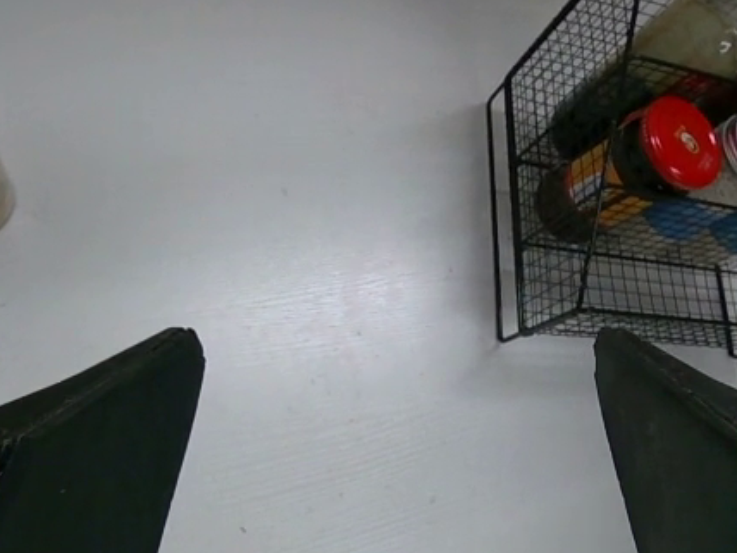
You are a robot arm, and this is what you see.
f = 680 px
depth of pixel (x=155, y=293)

The camera is 47.1 cm from pixel (x=155, y=293).

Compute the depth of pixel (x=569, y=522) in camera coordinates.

Approximately 50.8 cm.

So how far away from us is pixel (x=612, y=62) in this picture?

The depth is 49.6 cm.

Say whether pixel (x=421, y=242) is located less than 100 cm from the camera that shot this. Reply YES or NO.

YES

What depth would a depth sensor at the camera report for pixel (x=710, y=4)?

41.8 cm.

